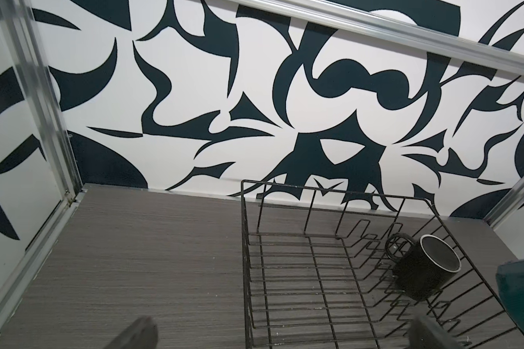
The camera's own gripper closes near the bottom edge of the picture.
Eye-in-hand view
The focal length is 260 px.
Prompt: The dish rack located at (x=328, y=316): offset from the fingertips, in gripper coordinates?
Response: 0.092 metres to the right / 0.319 metres down / 0.255 metres forward.

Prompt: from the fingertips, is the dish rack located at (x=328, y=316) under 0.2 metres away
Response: No.

